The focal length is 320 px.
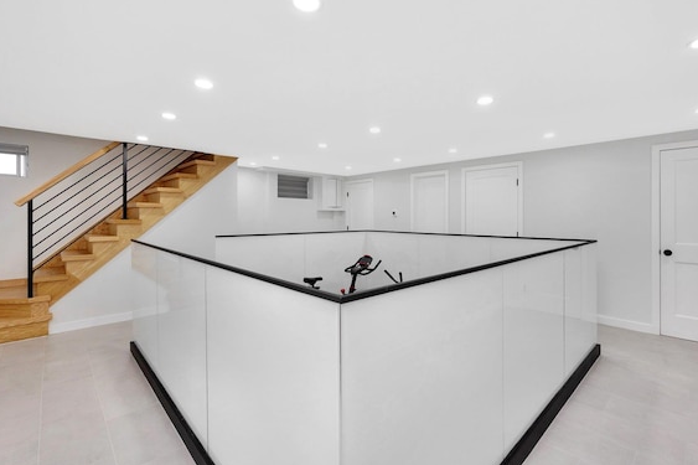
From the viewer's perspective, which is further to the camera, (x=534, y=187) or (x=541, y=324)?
(x=534, y=187)

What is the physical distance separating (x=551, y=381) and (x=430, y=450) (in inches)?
58.3

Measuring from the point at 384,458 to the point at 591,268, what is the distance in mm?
3075

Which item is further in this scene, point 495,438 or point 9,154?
point 9,154

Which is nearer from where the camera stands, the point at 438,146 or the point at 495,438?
the point at 495,438

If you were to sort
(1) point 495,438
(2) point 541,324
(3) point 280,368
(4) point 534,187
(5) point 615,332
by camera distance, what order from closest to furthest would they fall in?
(3) point 280,368, (1) point 495,438, (2) point 541,324, (5) point 615,332, (4) point 534,187

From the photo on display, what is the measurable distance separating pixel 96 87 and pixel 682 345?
615 centimetres

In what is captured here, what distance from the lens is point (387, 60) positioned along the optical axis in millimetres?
2041

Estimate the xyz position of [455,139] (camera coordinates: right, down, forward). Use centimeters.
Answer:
(139, -121, 410)

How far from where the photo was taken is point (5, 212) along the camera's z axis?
4365 millimetres

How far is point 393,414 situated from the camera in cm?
113

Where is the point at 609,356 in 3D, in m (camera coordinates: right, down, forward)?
(2.62, 1.24, 3.15)

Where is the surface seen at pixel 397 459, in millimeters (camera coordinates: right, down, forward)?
(172, 791, 1132)

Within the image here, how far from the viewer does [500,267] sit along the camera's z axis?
66.2 inches

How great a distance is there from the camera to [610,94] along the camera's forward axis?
8.21 ft

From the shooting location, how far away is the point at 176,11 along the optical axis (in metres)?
1.61

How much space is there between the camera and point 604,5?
1442 millimetres

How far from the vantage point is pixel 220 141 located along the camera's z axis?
4.37 meters

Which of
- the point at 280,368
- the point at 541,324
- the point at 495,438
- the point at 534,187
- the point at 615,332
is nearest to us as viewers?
the point at 280,368

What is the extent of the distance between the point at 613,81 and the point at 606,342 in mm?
2809

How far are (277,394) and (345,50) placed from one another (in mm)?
1867

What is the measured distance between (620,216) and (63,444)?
18.9 feet

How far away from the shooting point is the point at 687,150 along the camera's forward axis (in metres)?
3.49
